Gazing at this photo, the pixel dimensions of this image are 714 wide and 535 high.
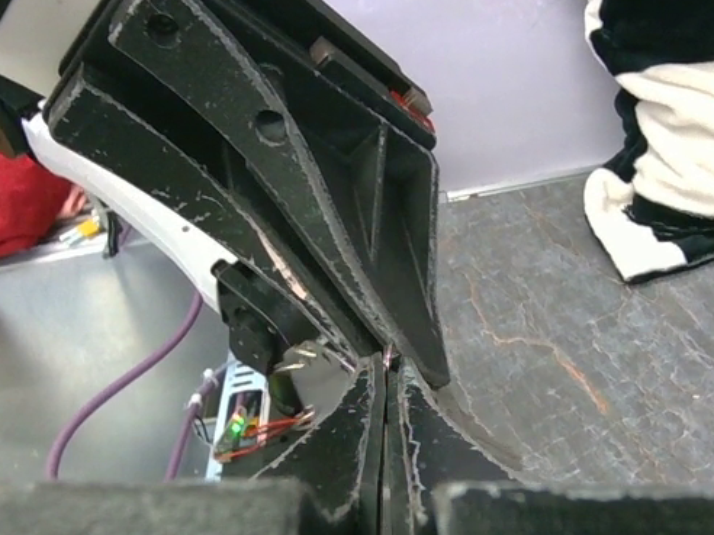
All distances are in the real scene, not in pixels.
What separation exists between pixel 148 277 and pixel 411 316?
55.9 cm

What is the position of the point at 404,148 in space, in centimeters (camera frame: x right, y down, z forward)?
(1.5, -3.8, 20.1)

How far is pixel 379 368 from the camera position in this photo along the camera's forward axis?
13.2 cm

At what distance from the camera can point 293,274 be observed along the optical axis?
0.566 ft

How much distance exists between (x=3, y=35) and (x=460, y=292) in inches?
17.39

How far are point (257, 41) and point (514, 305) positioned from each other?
41.1 cm

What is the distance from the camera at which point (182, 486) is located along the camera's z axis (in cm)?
3.4

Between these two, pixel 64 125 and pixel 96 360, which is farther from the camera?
pixel 96 360

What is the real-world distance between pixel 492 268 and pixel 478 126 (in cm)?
19.7

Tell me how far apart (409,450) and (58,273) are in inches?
28.37

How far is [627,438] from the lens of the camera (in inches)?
16.32

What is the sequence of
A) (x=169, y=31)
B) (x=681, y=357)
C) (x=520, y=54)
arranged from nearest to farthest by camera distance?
(x=169, y=31), (x=681, y=357), (x=520, y=54)

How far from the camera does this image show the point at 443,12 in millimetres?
617

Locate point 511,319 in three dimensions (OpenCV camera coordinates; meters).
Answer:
(0.131, 0.044, 0.520)

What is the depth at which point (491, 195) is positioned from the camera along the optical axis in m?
0.656

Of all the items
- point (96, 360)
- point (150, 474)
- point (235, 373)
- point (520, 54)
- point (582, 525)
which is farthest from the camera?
point (520, 54)

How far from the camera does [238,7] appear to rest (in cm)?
16.5

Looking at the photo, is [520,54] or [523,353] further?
[520,54]

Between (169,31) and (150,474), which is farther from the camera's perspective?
(150,474)

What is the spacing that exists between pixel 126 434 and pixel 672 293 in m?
0.464

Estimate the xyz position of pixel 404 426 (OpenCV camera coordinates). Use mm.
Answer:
(7, 25, 97)

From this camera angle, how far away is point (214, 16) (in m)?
0.155

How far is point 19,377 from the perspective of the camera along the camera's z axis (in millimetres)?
604
